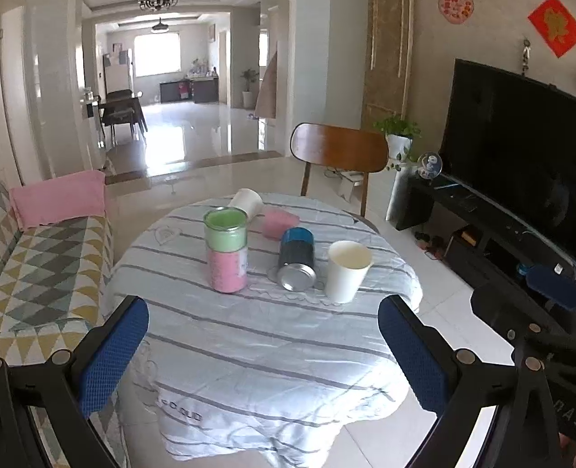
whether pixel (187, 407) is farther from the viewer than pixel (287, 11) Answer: No
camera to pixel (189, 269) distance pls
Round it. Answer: 49 cm
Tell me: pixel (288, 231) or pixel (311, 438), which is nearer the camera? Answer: Pixel (311, 438)
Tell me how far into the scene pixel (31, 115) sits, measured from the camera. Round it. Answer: 152 cm
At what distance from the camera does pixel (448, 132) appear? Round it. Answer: 159 cm
